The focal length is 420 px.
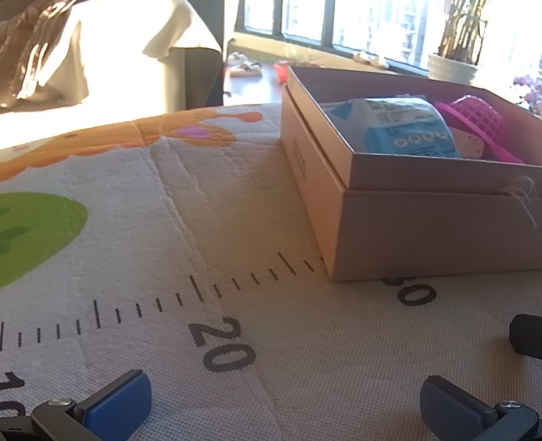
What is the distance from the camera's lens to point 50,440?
7.0 cm

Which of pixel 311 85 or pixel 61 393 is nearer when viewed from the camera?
pixel 61 393

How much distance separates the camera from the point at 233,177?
0.991ft

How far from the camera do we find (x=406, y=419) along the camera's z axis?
13.9 cm

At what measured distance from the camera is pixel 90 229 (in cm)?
24.4

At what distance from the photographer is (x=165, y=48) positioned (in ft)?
2.718

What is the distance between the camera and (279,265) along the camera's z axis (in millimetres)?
218

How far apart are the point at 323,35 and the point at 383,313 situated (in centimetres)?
330.8

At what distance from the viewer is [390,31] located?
8.859 ft

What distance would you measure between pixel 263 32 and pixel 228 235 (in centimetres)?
387.9

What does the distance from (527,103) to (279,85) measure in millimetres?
1666

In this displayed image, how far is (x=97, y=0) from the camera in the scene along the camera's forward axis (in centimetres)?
73.1

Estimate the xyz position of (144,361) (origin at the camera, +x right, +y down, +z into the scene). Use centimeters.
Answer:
(-5.3, 5.7, 16.0)

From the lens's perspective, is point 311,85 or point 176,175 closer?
point 176,175

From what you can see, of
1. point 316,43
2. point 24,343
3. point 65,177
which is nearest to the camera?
point 24,343

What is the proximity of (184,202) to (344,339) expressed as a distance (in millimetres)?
144

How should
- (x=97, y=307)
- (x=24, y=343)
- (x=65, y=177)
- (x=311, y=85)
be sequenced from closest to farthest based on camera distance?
(x=24, y=343) < (x=97, y=307) < (x=65, y=177) < (x=311, y=85)

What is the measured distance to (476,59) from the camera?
1778 millimetres

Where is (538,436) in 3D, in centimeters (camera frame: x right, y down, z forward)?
(5.9, 4.5, 6.9)

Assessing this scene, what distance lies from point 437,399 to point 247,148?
0.269 m

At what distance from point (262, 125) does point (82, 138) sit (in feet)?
0.573

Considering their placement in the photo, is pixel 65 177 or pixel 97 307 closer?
pixel 97 307

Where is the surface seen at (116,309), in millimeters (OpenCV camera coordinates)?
(-73, 40, 186)
